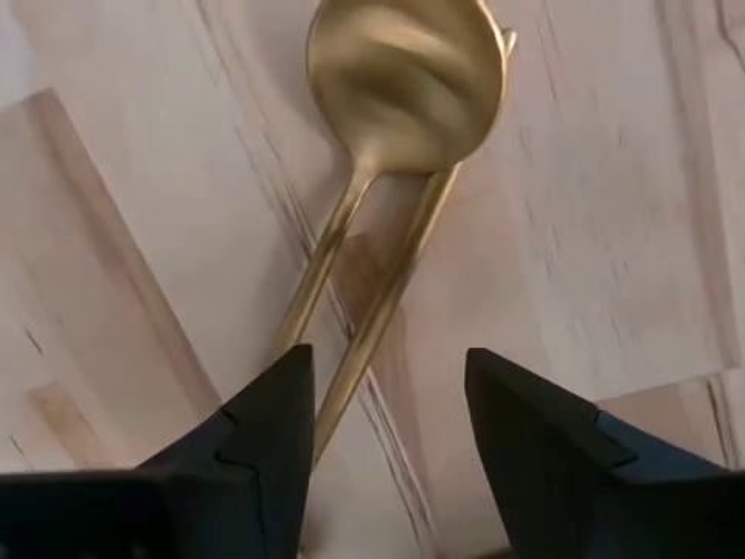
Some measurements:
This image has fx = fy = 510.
how far do the fingers have to go forward to get to the gold spoon at pixel (391, 93)
In inches, please.
0.4 inches
In the end effector's frame, what is the left/right and up/down move toward the gold spoon at pixel (391, 93)?
[A] left 0.1 inches, then down 2.2 inches
[B] left 0.1 inches, then up 2.2 inches
[B]
